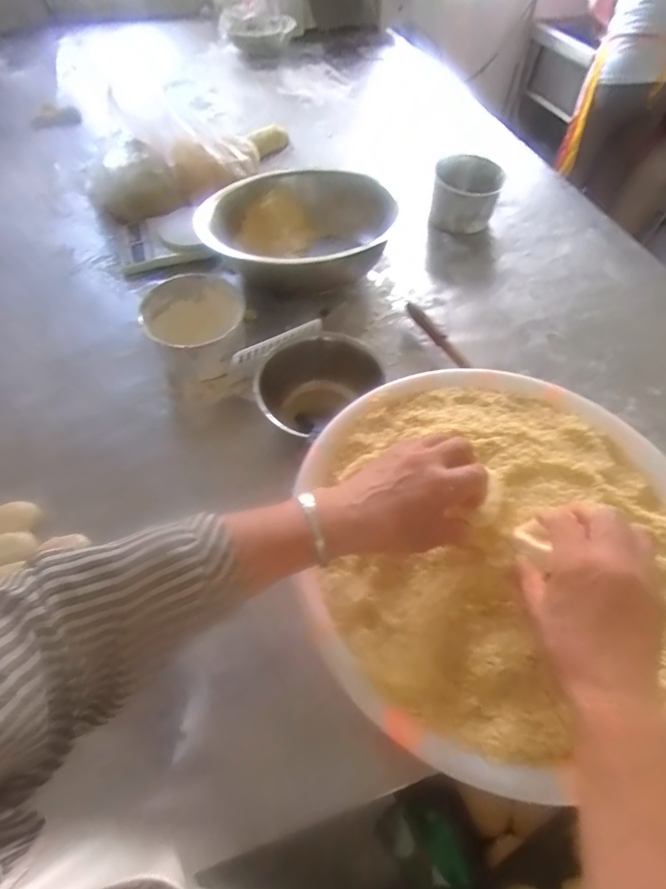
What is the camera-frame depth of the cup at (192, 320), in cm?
70.2
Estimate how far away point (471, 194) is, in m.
0.842
